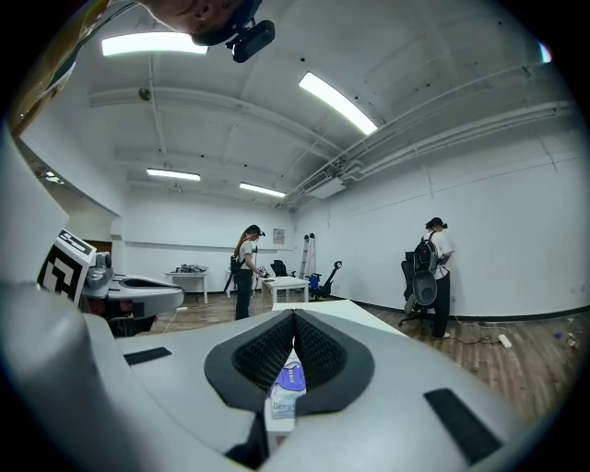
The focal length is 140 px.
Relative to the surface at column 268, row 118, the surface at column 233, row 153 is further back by 2.2 feet.
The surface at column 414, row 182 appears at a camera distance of 6.7 feet.
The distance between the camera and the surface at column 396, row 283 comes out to 7.3 feet.
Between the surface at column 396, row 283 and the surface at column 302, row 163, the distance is 11.1 feet.
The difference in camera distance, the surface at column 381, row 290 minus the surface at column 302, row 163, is -2.5 feet.
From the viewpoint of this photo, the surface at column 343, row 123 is 6.9 feet away.
